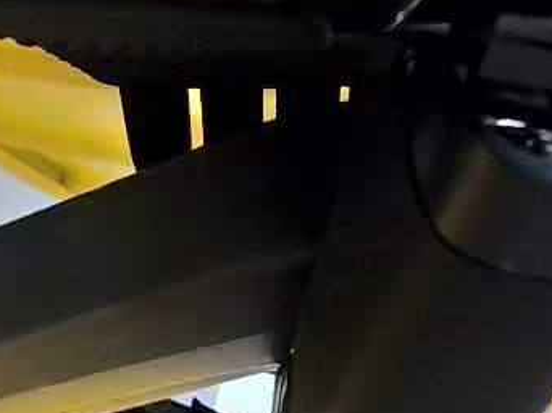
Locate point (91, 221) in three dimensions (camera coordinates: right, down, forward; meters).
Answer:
(-0.042, 0.004, 0.111)

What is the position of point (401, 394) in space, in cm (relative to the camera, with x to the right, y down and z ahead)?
(1.9, 2.9, 7.8)

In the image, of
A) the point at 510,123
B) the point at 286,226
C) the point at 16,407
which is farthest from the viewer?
the point at 16,407

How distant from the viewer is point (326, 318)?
0.082 metres

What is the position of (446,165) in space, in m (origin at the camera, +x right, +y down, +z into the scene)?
(0.021, -0.005, 0.060)

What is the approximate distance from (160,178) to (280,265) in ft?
0.110

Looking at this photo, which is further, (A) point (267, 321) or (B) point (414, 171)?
(A) point (267, 321)

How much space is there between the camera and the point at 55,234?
0.115 m

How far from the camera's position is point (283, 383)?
0.333 ft

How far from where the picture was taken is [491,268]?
0.064m

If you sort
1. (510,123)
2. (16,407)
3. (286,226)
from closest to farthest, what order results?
(510,123) < (286,226) < (16,407)

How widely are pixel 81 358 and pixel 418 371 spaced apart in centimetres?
7.5

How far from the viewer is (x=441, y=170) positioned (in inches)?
2.40

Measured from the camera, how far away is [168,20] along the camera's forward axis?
0.207 feet

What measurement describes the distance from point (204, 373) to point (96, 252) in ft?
0.119

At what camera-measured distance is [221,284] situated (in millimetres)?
96

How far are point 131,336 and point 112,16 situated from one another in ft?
0.225

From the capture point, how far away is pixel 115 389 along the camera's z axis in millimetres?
118

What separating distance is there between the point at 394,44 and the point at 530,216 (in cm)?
2.9

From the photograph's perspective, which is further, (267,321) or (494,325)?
(267,321)

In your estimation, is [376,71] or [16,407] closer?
[376,71]

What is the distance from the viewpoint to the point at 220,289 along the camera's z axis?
0.317ft
